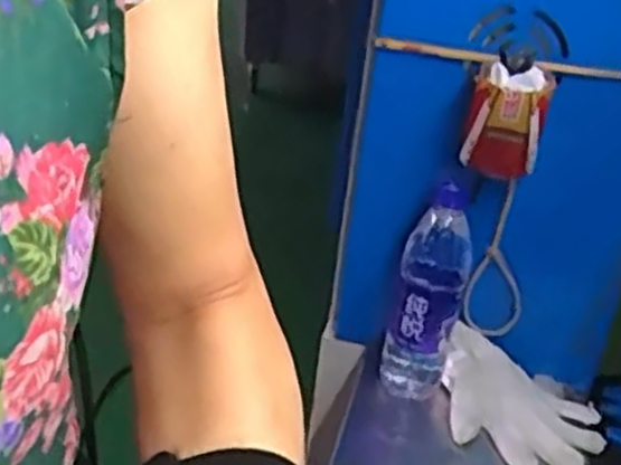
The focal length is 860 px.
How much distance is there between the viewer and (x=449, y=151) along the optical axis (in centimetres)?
78.7

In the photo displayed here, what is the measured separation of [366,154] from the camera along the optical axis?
2.834 ft

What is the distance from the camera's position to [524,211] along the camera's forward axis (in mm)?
891

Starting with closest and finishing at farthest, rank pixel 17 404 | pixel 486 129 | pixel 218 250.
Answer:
pixel 17 404 → pixel 218 250 → pixel 486 129

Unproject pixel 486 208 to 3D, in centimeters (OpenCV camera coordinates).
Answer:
(16.6, -2.3, 80.6)

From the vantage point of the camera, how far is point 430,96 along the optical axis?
2.599ft

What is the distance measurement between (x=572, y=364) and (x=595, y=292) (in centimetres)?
8.4

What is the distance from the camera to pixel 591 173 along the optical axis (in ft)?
2.732

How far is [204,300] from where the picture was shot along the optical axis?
0.395 meters

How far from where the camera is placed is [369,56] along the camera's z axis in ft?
2.683

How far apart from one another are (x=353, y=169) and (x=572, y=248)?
0.238 m

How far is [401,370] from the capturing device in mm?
872

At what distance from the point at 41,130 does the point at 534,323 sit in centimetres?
76.2

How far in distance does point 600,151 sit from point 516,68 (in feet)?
0.474

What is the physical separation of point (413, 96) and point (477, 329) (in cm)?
25.5

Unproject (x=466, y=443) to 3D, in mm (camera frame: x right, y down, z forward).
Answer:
(147, 200, 809)

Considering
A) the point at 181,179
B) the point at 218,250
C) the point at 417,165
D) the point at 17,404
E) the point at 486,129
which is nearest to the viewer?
the point at 17,404

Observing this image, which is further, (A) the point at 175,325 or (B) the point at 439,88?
(B) the point at 439,88

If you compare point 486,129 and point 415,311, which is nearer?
point 486,129

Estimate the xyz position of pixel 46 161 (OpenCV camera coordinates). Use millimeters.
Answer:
(-69, -19, 226)

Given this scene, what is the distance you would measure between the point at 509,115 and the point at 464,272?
171mm

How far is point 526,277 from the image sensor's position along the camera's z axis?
909 millimetres

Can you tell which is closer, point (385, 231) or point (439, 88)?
point (439, 88)
